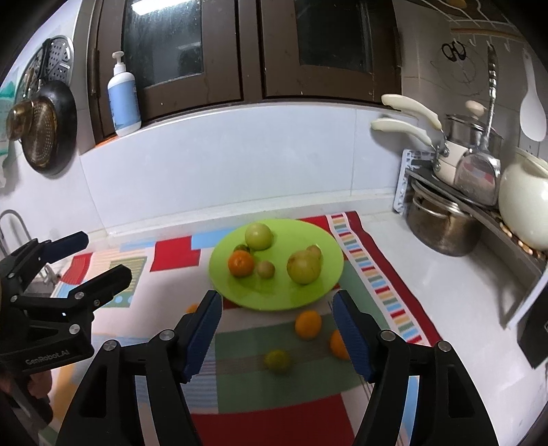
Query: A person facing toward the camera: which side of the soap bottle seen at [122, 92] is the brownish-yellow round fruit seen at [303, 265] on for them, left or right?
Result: left
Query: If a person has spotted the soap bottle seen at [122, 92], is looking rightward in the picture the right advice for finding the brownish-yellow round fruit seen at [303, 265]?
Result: yes
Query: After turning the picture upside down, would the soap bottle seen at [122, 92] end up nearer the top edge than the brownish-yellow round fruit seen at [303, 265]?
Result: no
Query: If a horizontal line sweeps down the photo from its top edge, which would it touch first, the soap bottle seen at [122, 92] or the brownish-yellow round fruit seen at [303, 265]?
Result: the soap bottle
